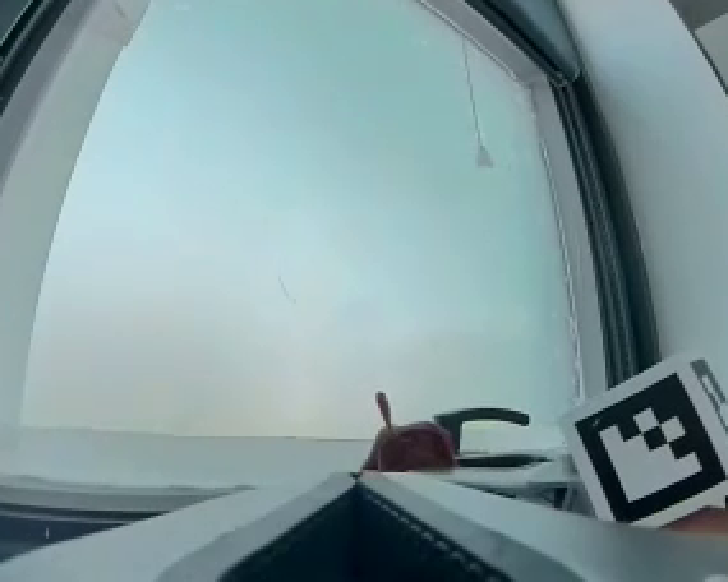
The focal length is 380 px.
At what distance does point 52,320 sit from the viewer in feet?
0.676

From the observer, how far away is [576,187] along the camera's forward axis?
67.4cm

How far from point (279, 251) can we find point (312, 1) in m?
0.356

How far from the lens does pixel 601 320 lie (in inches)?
23.55

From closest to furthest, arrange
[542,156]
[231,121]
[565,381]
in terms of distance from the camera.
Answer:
1. [231,121]
2. [565,381]
3. [542,156]

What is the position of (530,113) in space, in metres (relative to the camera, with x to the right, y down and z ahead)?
(0.351, -0.373, 0.742)

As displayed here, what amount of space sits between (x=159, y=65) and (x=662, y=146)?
83.1 centimetres

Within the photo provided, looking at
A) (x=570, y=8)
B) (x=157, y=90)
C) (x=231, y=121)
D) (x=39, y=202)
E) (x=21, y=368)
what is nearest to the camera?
(x=21, y=368)

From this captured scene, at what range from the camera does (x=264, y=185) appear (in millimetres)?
325

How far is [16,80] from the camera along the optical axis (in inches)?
6.71

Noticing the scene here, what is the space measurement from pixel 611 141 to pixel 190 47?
78.2 cm

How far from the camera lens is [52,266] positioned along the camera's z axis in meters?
0.212

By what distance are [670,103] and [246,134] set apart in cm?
80.3

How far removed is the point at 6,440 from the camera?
0.172 metres

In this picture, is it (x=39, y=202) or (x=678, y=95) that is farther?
(x=678, y=95)

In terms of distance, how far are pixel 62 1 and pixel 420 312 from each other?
0.414m

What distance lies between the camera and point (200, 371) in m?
0.258

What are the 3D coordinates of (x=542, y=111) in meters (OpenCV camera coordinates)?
(0.384, -0.384, 0.748)

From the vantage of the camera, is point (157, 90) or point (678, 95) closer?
point (157, 90)

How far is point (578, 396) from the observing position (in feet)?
1.935

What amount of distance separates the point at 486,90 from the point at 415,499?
726mm

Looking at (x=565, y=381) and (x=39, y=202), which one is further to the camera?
(x=565, y=381)

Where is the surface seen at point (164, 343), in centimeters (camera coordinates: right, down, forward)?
(-13.8, 3.7, 24.8)
